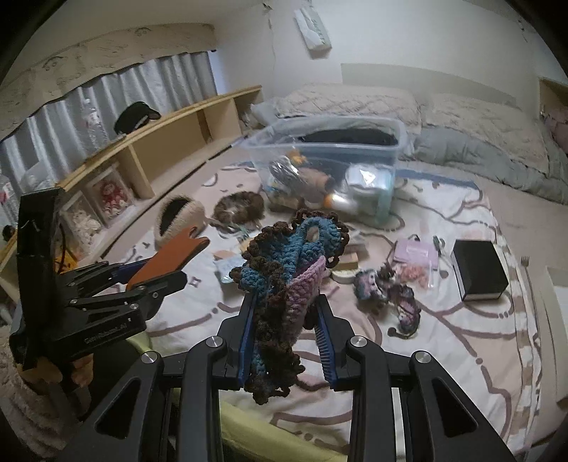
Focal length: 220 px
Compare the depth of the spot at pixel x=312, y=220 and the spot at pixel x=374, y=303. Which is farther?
spot at pixel x=374, y=303
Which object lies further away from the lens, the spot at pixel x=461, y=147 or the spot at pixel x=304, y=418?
spot at pixel x=461, y=147
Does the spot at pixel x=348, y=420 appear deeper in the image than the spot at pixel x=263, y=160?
no
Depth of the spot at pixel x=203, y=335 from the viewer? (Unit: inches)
13.0
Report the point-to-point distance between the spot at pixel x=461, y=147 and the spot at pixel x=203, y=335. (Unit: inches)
40.8
